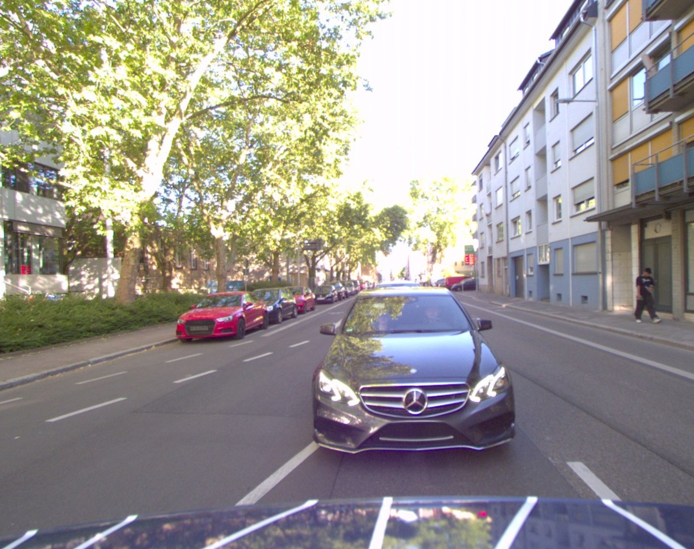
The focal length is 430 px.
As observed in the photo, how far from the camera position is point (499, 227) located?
35.1 metres

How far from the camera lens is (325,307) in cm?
2875

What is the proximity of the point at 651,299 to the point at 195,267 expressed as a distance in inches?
1969

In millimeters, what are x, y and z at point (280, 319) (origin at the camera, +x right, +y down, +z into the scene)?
(-2543, 1842, 17718)

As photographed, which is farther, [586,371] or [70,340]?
[70,340]

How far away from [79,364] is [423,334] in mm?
8296

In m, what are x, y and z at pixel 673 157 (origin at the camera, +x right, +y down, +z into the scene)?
(10.22, -3.62, 12.35)

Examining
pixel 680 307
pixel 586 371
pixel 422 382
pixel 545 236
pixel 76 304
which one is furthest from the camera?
pixel 545 236

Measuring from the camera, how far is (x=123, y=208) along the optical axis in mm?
13464

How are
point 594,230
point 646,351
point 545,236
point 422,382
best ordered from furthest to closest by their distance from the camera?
1. point 545,236
2. point 594,230
3. point 646,351
4. point 422,382

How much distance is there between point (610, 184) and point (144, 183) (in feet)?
57.6

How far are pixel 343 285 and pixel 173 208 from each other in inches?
778

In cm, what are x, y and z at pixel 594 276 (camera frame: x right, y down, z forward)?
(1084, 11, 1749)

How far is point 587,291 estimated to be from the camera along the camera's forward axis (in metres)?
18.2

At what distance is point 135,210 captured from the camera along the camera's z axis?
549 inches

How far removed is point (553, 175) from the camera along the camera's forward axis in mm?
22038

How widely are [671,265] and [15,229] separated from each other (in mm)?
32386

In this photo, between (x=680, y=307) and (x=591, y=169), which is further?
(x=591, y=169)

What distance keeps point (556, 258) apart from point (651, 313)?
34.5 feet

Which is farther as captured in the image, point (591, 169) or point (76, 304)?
point (591, 169)

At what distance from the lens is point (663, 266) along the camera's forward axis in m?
13.0

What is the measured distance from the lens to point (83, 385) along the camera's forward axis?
27.8ft

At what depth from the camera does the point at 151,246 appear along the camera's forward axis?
4440 centimetres
